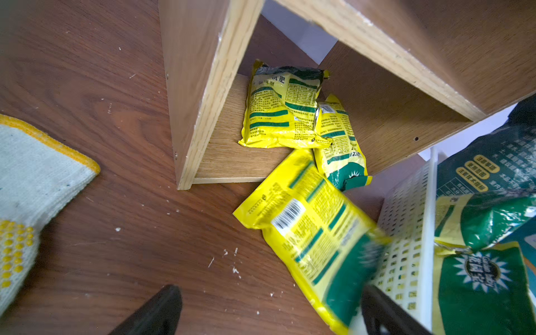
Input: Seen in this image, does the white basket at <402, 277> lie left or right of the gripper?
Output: Right
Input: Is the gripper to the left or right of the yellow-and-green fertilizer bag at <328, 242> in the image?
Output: Left
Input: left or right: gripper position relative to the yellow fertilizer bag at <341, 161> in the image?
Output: Left
